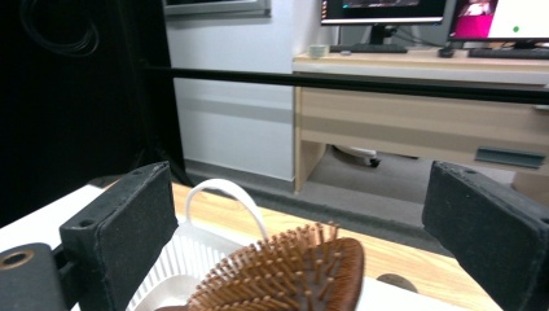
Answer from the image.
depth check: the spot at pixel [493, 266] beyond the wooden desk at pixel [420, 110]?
nope
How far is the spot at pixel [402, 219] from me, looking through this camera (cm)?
136.9 cm
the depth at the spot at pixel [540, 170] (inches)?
43.1 in
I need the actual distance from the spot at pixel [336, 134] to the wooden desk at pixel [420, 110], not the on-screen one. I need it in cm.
38.4 cm
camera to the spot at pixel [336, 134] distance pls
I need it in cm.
139.2 cm
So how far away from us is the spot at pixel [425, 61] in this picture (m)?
1.119 m
